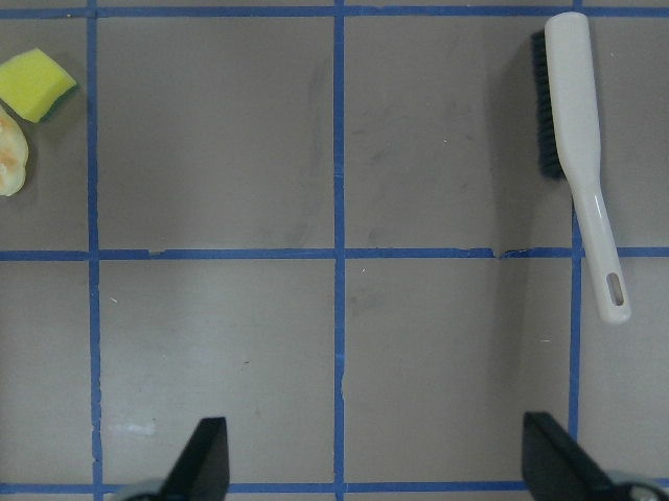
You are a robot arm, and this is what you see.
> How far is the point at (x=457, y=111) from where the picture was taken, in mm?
The camera is 479 mm from the point at (x=457, y=111).
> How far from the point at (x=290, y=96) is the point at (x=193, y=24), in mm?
It's about 117 mm.
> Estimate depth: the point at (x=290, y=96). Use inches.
It's 18.8 in away.
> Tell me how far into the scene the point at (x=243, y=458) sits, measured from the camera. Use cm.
49.0 cm, roughly.
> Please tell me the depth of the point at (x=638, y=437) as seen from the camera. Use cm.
I'd estimate 49.4 cm.
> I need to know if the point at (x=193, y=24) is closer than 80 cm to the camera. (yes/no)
Yes.
